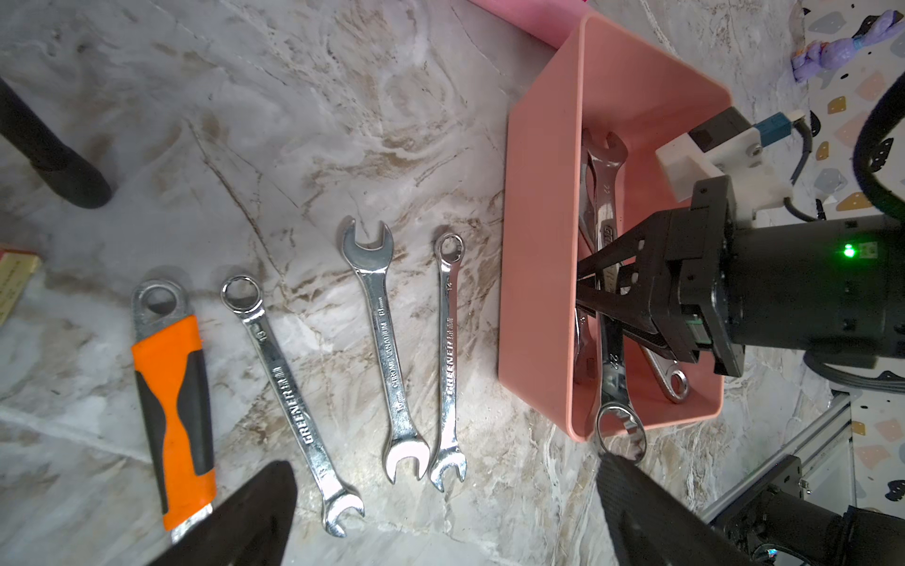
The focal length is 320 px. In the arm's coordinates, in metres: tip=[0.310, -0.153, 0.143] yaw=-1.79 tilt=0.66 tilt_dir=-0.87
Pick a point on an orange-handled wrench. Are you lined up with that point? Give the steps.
Orange-handled wrench: at (171, 376)
Spot straight below the gripper: (365, 381)
Offset right in the image ≈ -0.101 m
Offset up in the image ≈ 0.014 m
Image right, in the arm's axes = (cos(yaw), sin(yaw)) = (cos(-1.79), sin(-1.79)) = (-0.217, -0.976)
Image up, in the arm's axes = (-sin(yaw), cos(yaw)) = (0.976, -0.217)
Move = offset right * image right + offset up * image up = -0.101 * (-0.217, -0.976) + 0.014 * (0.976, -0.217) = (0.036, 0.096) m
Goal = tip + move = (0.310, -0.153) + (0.036, 0.096) = (0.346, -0.057) m
Length of the move = sqrt(0.036^2 + 0.096^2) = 0.103 m
Lined up (within 0.02 m)? 0.103 >= 0.02, so no
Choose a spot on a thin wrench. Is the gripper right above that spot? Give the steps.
Thin wrench: at (448, 456)
Spot straight below the gripper: (365, 381)
Offset right in the image ≈ 0.060 m
Offset up in the image ≈ -0.057 m
Image right, in the arm's axes = (cos(yaw), sin(yaw)) = (cos(-1.79), sin(-1.79)) = (-0.217, -0.976)
Image up, in the arm's axes = (-sin(yaw), cos(yaw)) = (0.976, -0.217)
Move = offset right * image right + offset up * image up = 0.060 * (-0.217, -0.976) + (-0.057) * (0.976, -0.217) = (-0.069, -0.046) m
Goal = tip + move = (0.310, -0.153) + (-0.069, -0.046) = (0.241, -0.199) m
Length of the move = sqrt((-0.069)^2 + (-0.046)^2) = 0.083 m
Lined up (within 0.02 m)? 0.083 >= 0.02, so no
